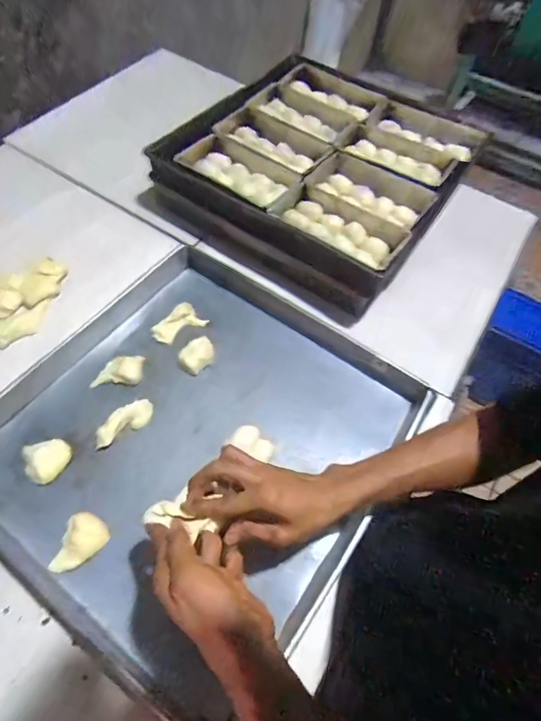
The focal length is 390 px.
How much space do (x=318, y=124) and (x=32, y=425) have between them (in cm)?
71.8

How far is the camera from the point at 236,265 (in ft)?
2.30

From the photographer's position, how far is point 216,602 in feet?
0.86

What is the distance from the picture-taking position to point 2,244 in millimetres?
660

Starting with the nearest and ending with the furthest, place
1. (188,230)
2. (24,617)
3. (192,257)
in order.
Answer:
(24,617), (192,257), (188,230)

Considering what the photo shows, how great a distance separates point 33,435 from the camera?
51.3 cm

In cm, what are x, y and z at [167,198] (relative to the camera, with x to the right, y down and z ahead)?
(-18.4, -28.9, 69.9)

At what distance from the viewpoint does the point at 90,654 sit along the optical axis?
1.355 feet

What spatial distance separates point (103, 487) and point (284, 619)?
0.27 meters

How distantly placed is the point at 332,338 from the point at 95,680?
0.49 metres

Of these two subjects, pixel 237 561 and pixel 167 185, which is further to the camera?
pixel 167 185

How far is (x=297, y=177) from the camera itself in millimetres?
675

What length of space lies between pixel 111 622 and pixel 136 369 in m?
0.31

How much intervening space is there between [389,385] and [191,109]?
1.07m

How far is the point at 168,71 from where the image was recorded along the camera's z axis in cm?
107.6

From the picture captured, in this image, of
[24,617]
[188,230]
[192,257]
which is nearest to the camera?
[24,617]

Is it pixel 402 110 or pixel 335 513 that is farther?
pixel 402 110

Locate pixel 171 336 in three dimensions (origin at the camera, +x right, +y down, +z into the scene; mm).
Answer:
(-153, -37, 604)

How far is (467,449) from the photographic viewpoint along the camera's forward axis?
15.87 inches

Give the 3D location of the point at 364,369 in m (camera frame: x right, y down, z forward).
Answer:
(0.141, 0.014, 0.587)

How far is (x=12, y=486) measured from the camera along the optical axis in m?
0.48

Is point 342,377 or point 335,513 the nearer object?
point 335,513

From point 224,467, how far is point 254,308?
1.061 feet
